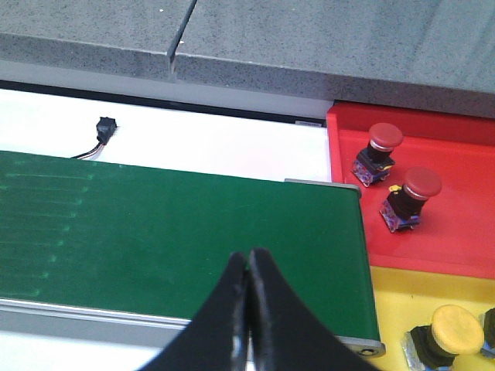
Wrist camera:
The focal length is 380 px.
**left or right of the gripper, the yellow tray at <407, 295>?**
Right.

**Check the wrist cam and decide if the hand goes up or down to aim at the yellow-capped button at <456, 330>.**
Down.

**What's the straight-line gap from fingertip to the red tray at <452, 241>, in centimeters?**
38.7 centimeters.

**how far is the yellow tray at <407, 295> in front of gripper along the direction its pointing
In centimeters, please.**
21.7 centimeters.

**State whether the yellow-capped button at <456, 330> appears left or right of the gripper.**
Right.

**What side-to-side motion aligns the claw with the red button at <385, 134>, in centimeters?**
15.8 centimeters right.

**Up or down, and how much, to bring the fingers in line with the yellow tray at <407, 295> in the wrist camera picture, in centimeters?**
17.6 centimeters down.

